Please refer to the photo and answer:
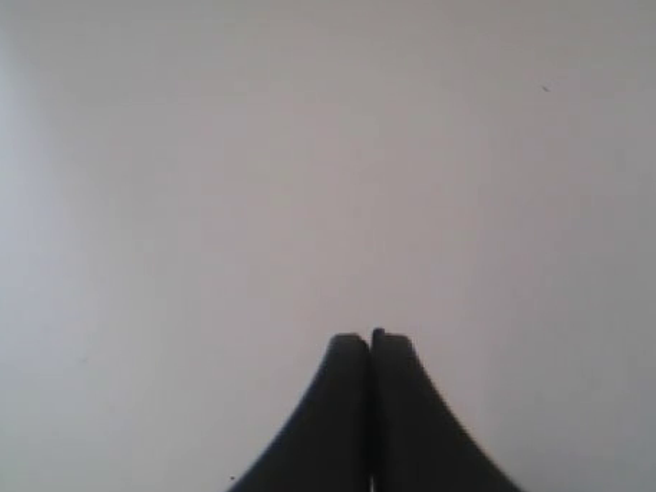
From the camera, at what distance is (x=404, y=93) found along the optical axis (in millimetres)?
404

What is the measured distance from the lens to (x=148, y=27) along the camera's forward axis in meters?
0.481

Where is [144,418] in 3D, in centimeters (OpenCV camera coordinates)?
(-6.6, 6.2, 26.7)

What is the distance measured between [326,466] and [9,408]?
0.759 feet

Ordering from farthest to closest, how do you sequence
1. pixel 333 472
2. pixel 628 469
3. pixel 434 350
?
1. pixel 434 350
2. pixel 628 469
3. pixel 333 472

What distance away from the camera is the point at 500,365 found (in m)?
0.269

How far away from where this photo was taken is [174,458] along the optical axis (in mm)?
254

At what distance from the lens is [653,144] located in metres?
0.356

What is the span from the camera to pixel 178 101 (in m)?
0.417

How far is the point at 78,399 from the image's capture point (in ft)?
0.903

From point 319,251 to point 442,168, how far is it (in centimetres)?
8.3

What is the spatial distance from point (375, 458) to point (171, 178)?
0.292 m

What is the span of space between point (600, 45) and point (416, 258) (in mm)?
214

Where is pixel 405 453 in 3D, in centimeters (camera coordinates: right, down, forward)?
(0.9, 2.4, 8.2)

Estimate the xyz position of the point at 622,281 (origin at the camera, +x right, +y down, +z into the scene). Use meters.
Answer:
(0.123, 0.015, 0.294)

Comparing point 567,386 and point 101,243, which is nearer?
point 567,386

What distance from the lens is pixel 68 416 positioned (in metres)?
0.270

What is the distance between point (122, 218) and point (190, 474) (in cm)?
14.3

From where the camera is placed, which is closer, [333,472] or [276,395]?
[333,472]

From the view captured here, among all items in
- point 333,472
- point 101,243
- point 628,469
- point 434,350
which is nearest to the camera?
point 333,472

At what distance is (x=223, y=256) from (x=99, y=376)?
74 millimetres

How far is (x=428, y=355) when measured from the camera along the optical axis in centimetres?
27.5

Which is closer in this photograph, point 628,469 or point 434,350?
point 628,469
